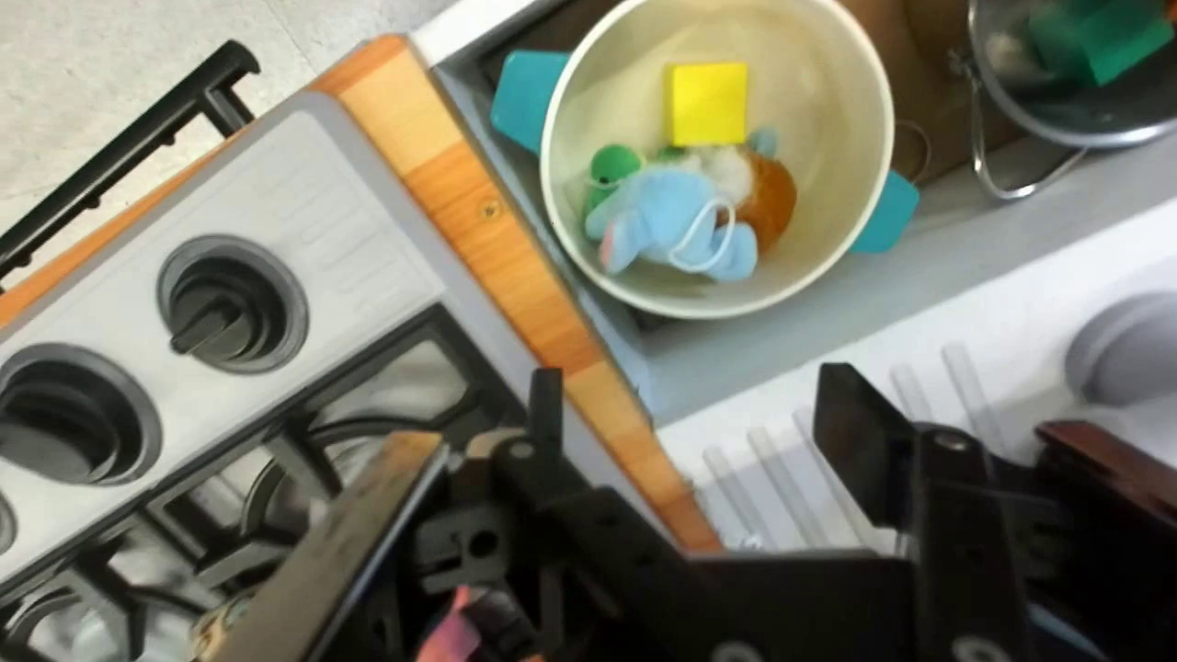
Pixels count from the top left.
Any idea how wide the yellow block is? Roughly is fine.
3 centimetres

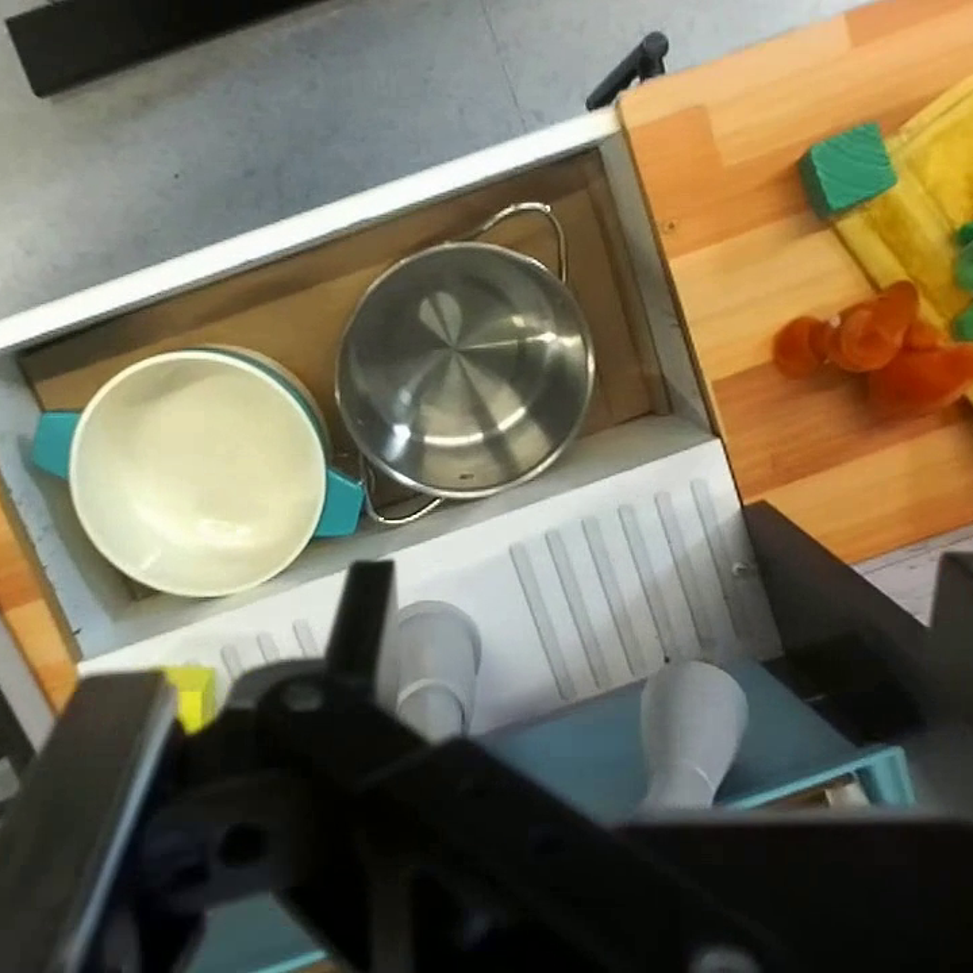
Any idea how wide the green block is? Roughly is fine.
4 centimetres

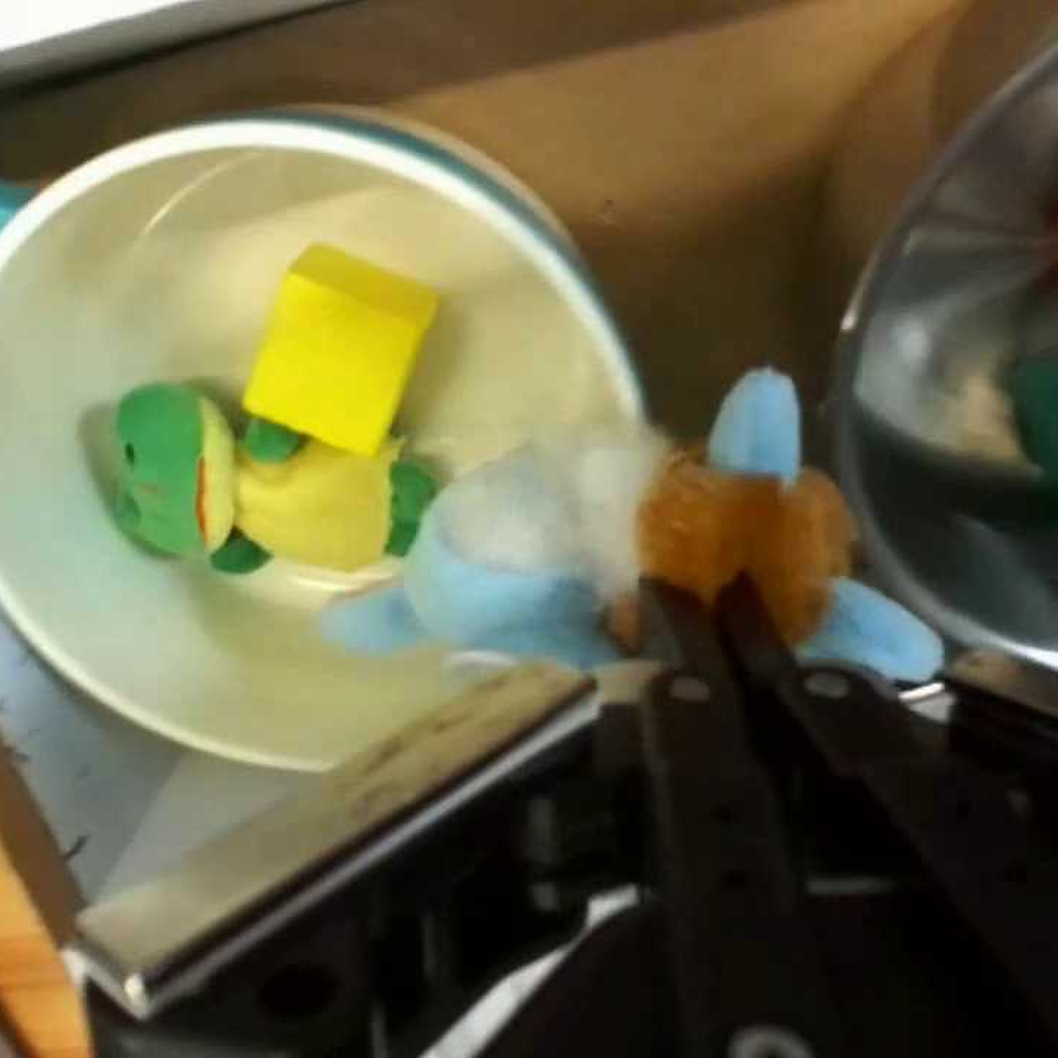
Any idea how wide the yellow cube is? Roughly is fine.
3 centimetres

